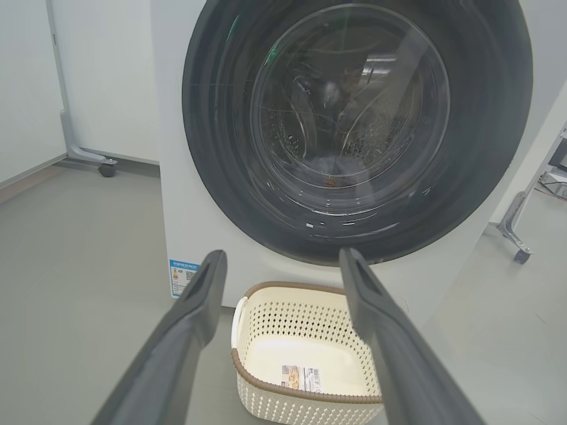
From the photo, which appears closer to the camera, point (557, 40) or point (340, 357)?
point (557, 40)

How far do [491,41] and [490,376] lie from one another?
65.9 centimetres

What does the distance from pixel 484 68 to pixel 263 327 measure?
529 mm

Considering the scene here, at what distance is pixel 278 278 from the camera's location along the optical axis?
570 mm

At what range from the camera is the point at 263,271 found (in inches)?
22.21

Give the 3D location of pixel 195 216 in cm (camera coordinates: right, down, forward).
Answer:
(-15.3, 0.6, 50.6)

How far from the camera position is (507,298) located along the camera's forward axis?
2.716ft

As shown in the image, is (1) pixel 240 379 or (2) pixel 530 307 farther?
(2) pixel 530 307

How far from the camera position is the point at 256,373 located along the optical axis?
20.34 inches

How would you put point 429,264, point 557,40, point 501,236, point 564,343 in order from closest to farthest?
1. point 557,40
2. point 429,264
3. point 564,343
4. point 501,236

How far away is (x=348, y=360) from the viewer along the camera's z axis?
570 mm

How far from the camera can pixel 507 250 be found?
3.385 ft

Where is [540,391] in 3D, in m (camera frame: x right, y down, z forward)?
(0.543, 0.381, 0.602)

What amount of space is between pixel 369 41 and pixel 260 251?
377mm

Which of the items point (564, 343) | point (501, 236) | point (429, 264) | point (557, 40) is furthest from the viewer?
point (501, 236)

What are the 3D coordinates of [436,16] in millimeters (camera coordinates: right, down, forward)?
(171, -219, 313)

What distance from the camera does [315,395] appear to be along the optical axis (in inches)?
15.65

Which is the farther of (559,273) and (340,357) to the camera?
(559,273)

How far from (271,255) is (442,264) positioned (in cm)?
30.4

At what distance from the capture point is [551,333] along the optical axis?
746 mm

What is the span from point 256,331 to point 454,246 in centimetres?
38.8

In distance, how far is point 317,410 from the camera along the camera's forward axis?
0.419 meters

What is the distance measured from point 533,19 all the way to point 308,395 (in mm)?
556
